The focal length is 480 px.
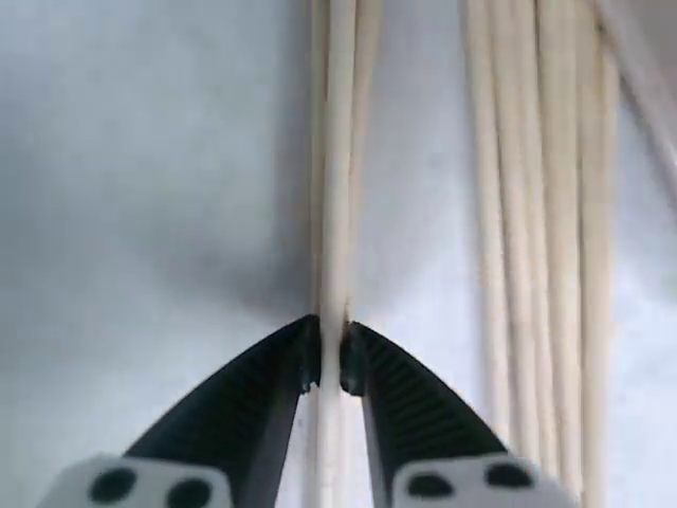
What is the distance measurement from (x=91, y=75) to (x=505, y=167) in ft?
0.357

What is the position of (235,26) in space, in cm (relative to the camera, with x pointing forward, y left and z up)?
(12.0, 2.9, 5.7)

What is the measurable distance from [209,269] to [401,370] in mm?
60

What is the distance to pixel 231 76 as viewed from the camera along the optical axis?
0.403ft

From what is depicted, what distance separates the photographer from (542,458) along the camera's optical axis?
150 mm

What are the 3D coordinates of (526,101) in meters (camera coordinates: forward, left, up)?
(0.126, -0.047, 0.040)

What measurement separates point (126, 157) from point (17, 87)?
0.029 metres

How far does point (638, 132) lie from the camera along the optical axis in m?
0.140

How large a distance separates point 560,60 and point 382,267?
0.236ft

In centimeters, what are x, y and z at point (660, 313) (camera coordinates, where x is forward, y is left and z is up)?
(15.4, -10.1, -1.9)

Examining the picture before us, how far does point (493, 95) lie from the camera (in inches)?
4.94

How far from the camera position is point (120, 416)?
138mm

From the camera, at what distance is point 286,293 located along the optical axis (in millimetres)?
137

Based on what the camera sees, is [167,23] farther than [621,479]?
No

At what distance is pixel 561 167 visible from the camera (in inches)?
5.15

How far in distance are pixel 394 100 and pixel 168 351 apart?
9.4 centimetres

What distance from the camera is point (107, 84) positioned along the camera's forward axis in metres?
0.119

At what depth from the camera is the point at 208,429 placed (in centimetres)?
9.1
